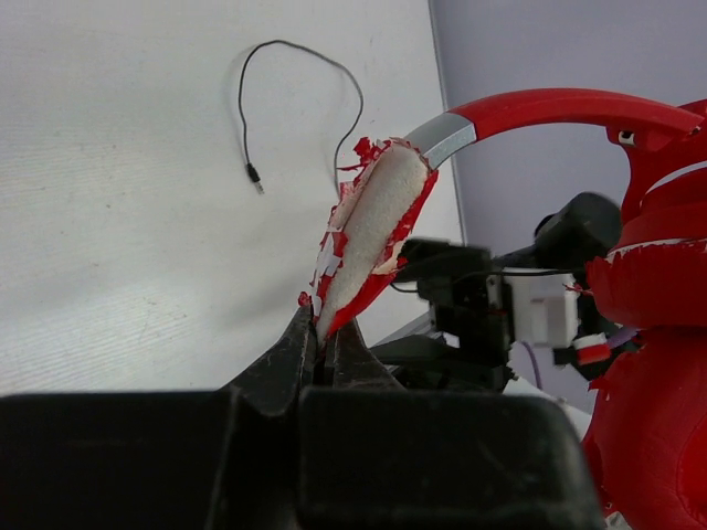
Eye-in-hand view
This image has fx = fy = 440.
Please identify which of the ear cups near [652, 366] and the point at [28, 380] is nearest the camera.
The ear cups near [652, 366].
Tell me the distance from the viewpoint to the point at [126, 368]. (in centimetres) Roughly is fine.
37 cm.
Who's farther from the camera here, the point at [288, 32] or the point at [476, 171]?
The point at [476, 171].
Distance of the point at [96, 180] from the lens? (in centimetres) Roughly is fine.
35 cm.
